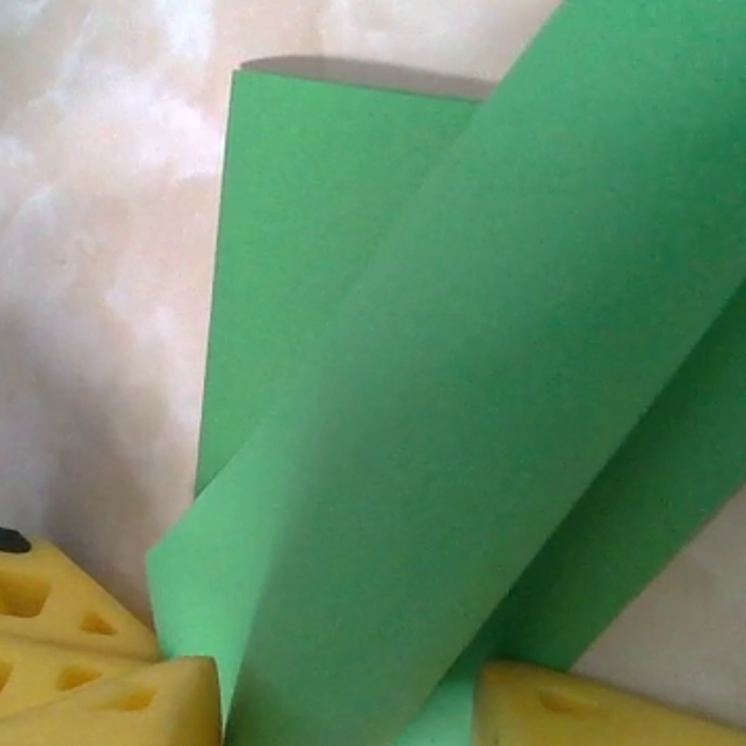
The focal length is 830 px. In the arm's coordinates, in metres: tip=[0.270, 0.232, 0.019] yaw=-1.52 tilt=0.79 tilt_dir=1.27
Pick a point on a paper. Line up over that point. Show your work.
Paper: pixel (515, 358)
Where the gripper would land: (352, 699)
Error right in the picture: about 0.021 m
Error up in the picture: about 0.042 m
Picture right, in the arm's axes = (cos(yaw), sin(yaw)) = (cos(-1.52), sin(-1.52)) = (0.051, -0.999)
Picture up, in the arm's axes = (-sin(yaw), cos(yaw)) = (0.999, 0.051)
Move = error right * picture right + error up * picture up = 0.021 * (0.051, -0.999) + 0.042 * (0.999, 0.051) = (0.043, -0.019) m
Target = tip + move = (0.270, 0.232) + (0.043, -0.019) = (0.313, 0.213) m
Distance to move = sqrt(0.043^2 + (-0.019)^2) = 0.047 m
Lined up before moving (within 0.02 m)? 0.047 >= 0.02, so no
